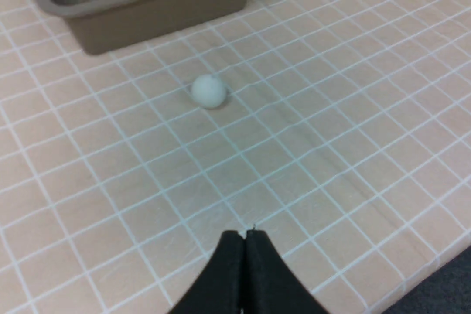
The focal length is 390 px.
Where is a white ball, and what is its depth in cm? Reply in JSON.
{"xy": [207, 86], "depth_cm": 42.7}
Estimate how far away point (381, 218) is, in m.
0.393
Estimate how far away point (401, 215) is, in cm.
39.9
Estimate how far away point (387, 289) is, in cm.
35.3
